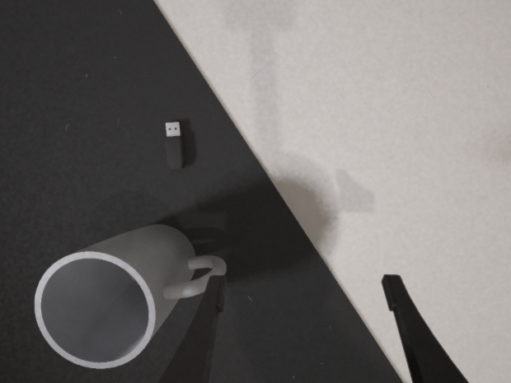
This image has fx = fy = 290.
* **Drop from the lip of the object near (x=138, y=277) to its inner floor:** 8.6cm
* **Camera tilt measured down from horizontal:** 80 deg
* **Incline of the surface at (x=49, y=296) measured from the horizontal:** 90 deg
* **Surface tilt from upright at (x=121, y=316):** 3 deg
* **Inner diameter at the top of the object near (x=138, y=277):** 6.9cm
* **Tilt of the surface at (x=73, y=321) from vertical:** 1 deg
